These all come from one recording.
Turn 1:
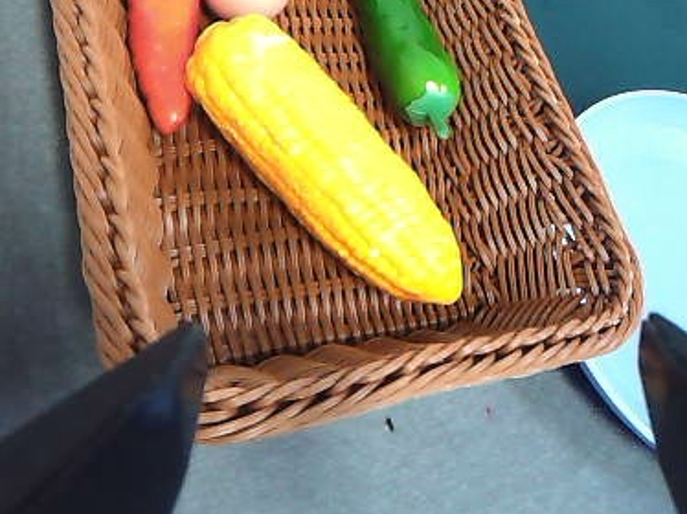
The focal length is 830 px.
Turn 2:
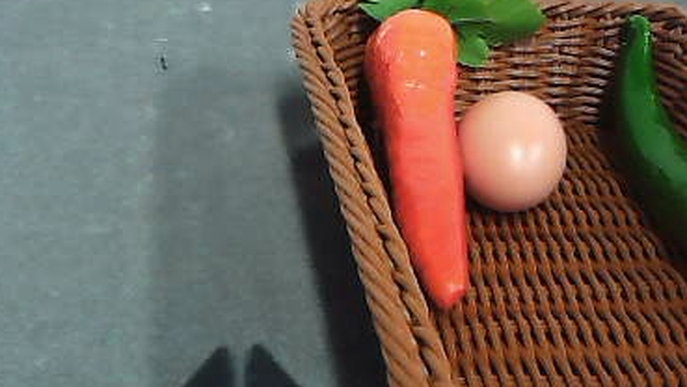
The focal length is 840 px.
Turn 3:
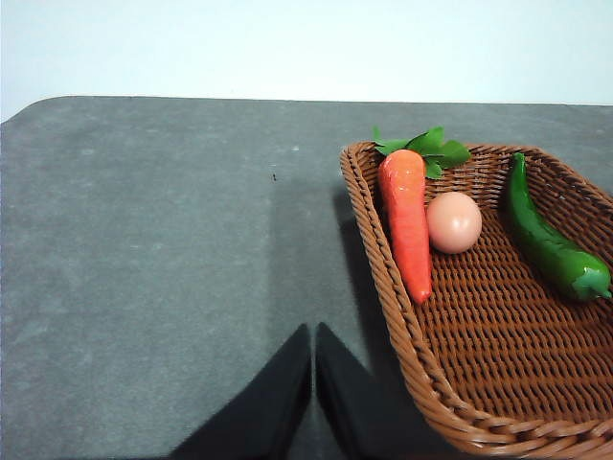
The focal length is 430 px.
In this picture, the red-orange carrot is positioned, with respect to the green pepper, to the left.
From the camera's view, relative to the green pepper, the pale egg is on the left.
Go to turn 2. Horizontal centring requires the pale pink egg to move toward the left.
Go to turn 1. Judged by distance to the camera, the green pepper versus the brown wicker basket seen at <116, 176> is farther.
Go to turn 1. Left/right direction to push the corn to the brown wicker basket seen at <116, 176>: left.
